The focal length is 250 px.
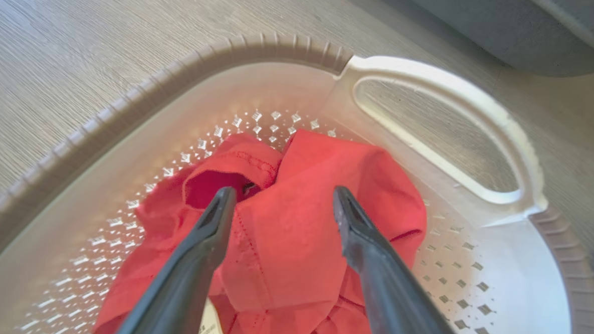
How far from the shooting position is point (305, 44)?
107 mm

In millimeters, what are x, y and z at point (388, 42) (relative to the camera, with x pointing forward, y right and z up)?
(332, 124, 170)

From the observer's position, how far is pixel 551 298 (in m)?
0.12

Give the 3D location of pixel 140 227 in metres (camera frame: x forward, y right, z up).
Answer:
(0.137, -0.090, -0.035)

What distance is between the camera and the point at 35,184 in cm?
7.7

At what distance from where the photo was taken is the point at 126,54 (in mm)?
267

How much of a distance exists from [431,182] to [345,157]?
5.7cm

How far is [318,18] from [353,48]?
2.52 inches

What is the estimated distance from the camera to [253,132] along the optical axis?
5.95 inches

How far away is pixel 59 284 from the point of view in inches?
4.37

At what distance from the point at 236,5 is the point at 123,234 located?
0.30 m

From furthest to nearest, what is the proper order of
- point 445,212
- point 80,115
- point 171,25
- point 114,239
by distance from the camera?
point 171,25 > point 80,115 > point 445,212 > point 114,239

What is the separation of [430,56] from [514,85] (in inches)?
5.31

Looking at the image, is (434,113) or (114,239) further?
(434,113)

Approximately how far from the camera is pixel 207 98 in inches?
4.47

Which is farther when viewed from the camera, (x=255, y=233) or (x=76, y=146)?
(x=255, y=233)

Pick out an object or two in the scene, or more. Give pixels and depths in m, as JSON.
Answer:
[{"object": "basket", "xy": [123, 120], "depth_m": 0.089}, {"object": "clothing", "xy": [292, 251], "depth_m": 0.116}]

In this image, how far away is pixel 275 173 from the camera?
0.419 feet
